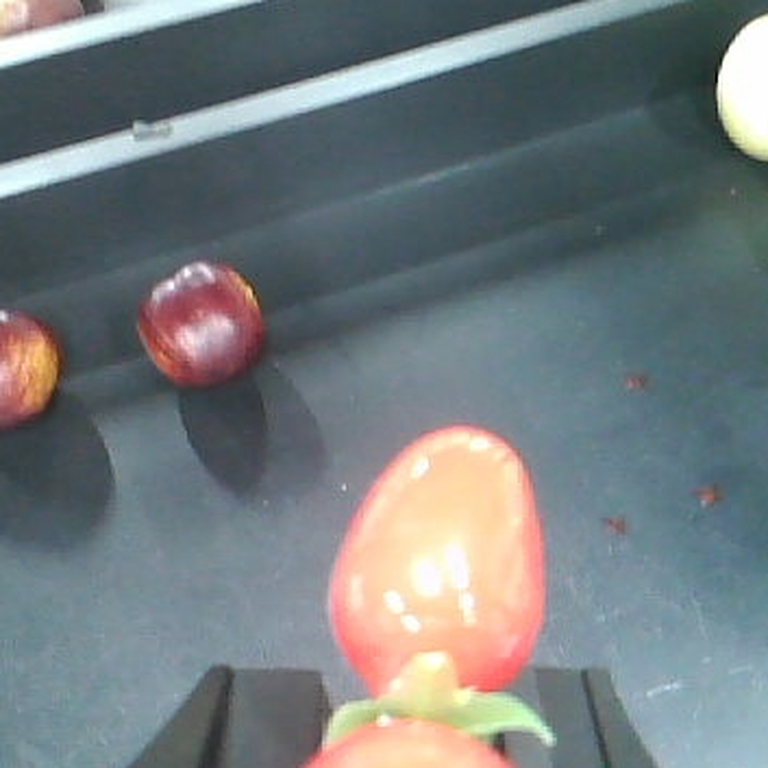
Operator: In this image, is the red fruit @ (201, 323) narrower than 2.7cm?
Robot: no
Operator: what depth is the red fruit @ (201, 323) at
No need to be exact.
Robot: 53cm
